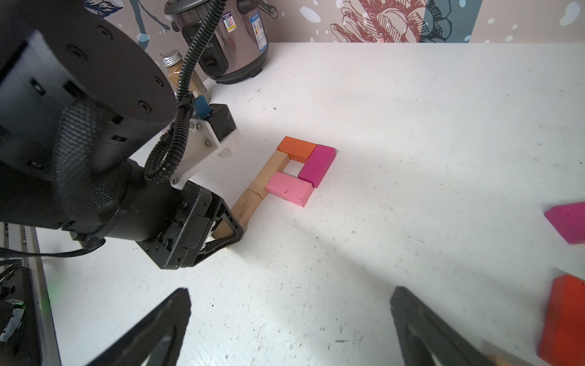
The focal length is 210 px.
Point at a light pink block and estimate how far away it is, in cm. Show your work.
Position in the image: (285, 186)
Opposite edges: (284, 199), (294, 176)
Apparent span = √((294 − 284)² + (199 − 176)²) = 25 px
Real span ≈ 3.2 cm
Distance from the camera = focal length × real span / apparent span = 210 × 3.2 / 25 = 26.9 cm
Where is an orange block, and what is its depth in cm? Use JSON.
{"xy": [299, 149], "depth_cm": 31.1}
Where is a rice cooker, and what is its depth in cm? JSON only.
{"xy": [232, 59], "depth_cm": 47.4}
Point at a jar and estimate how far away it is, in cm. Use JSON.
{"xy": [171, 59], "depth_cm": 43.2}
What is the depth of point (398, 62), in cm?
39.7
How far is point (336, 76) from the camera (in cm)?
42.6
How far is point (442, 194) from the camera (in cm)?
22.9
